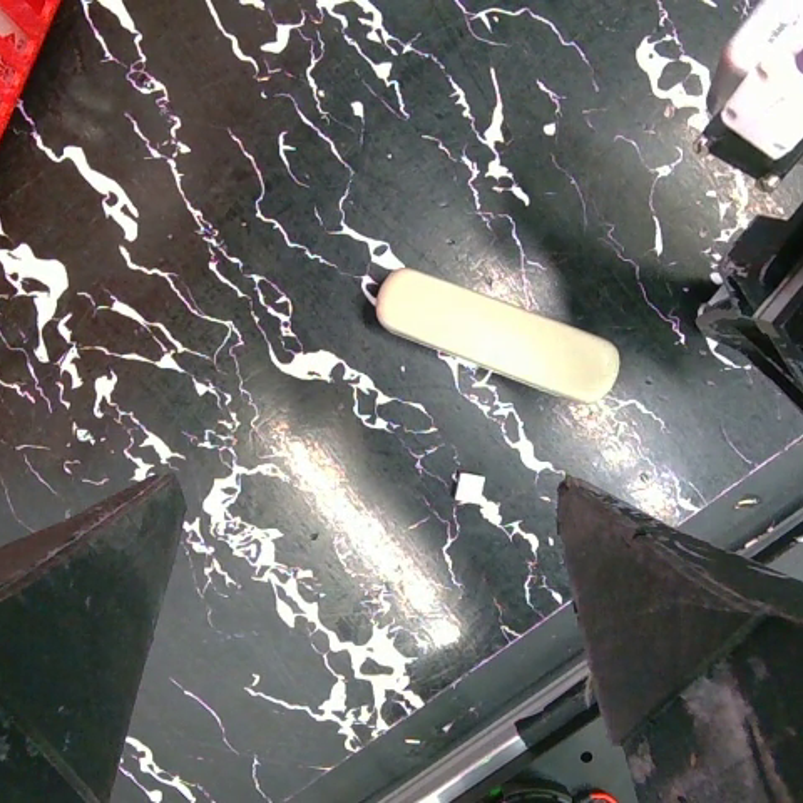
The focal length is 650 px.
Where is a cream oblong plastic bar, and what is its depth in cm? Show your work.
Position in the image: (526, 347)
Opposite edges: (378, 294), (614, 379)
Size in the image = sqrt((614 - 378)^2 + (379 - 294)^2) = 251 px
Real size ≈ 10.4 cm
Depth = focal length * real size / size in the image = 650 * 10.4 / 251 = 26.9 cm
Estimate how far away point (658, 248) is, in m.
0.311
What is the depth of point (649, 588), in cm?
10.0
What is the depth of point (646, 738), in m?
0.101
